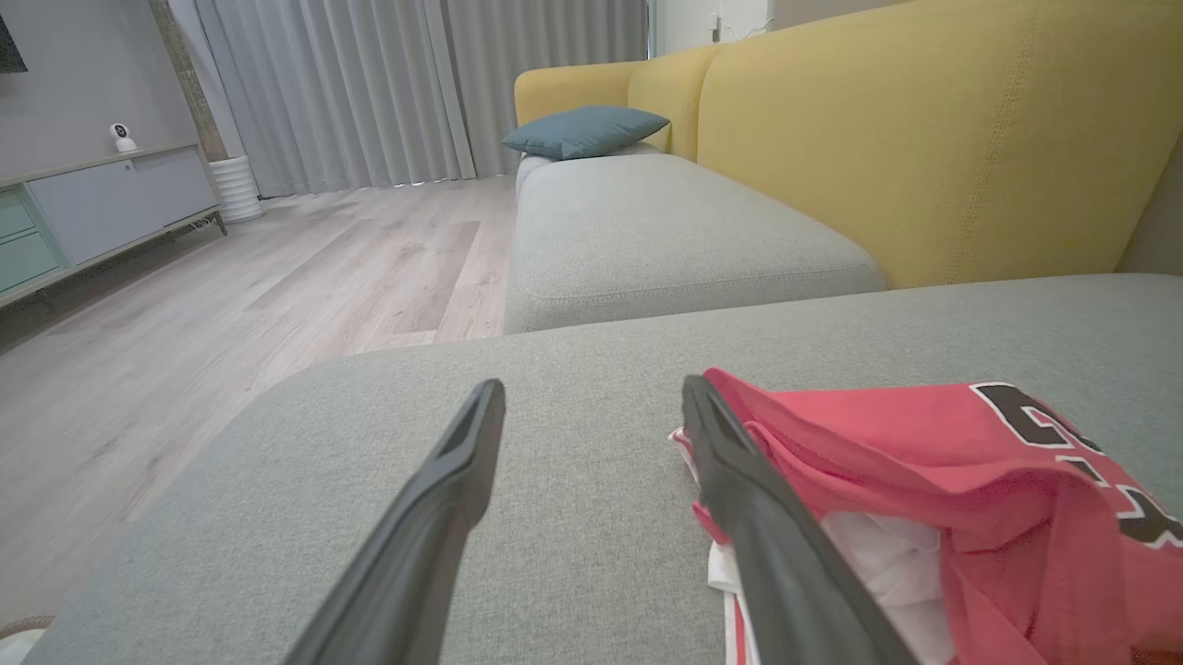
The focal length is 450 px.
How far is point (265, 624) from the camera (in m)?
0.210
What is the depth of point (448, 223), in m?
2.373
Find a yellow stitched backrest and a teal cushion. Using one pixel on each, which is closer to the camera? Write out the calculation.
Yellow stitched backrest: pixel (924, 138), depth ≈ 60.7 cm
Teal cushion: pixel (584, 130), depth ≈ 159.0 cm
Compare the depths: 60.7 < 159.0
Closer to the camera: yellow stitched backrest
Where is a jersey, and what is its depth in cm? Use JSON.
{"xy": [924, 444], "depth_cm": 19.8}
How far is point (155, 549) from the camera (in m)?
0.262
